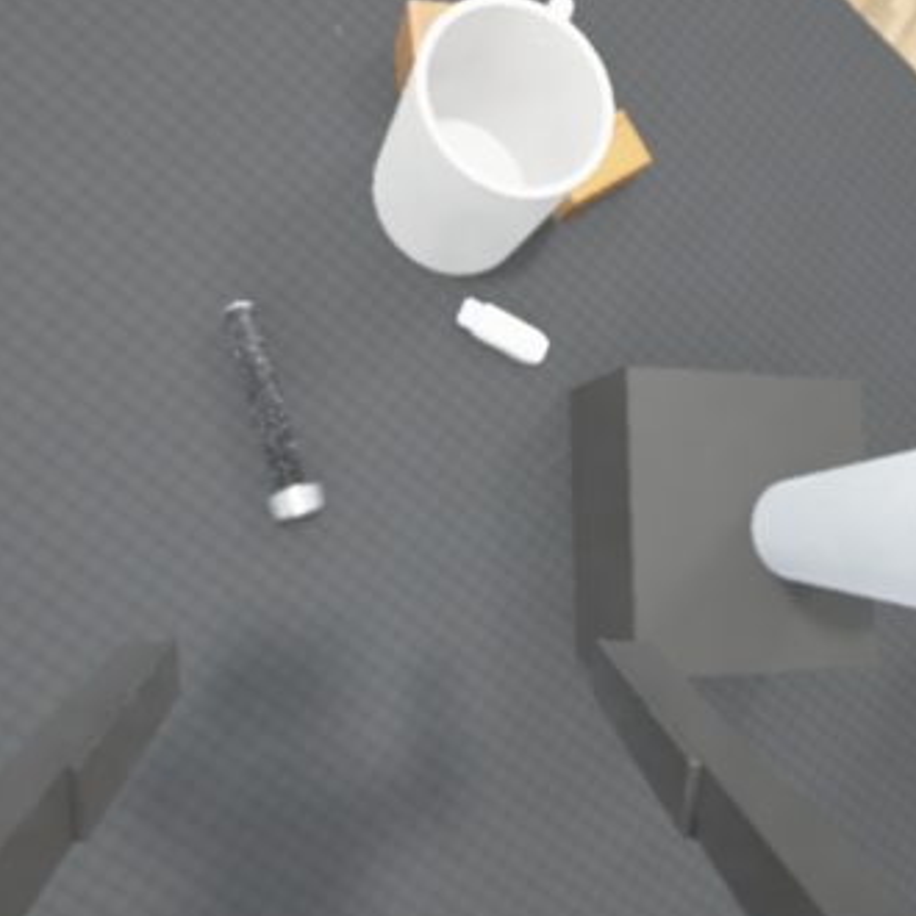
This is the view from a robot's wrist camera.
the mug located at (498, 123) forward distance from tips along the gripper's axis (inches)	9.9
end effector aim correction toward the plug located at (503, 331) (inches)	right: 2.4 and up: 2.8
Vertical direction from the gripper's centerline to the block located at (609, 167) in wrist view	up
end effector aim correction toward the mug located at (498, 123) (inches)	right: 2.3 and up: 7.0
the block located at (609, 167) along-axis offset from the jaw tips (inches)	10.0
the bolt located at (270, 414) relative to gripper (inches)	left: 2.1, up: 1.2 and forward: 7.4
sideways offset of the block located at (609, 167) from fingertips (inches)	right: 4.6
